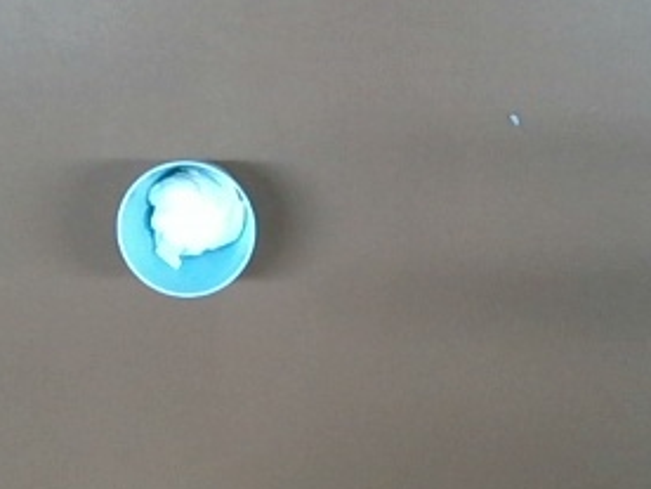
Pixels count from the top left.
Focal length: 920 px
From the lens, pixel [86, 201] is about 578 millimeters away.
Taking depth into account, pixel [38, 315] and pixel [284, 218] are 174 millimeters apart.
Pixel [86, 201] and pixel [62, 419] sit about 150 millimeters from each other.
The distance from pixel [437, 350] to pixel [284, 171] is 156 millimeters.
From the lens, pixel [296, 173] is about 582 millimeters away.
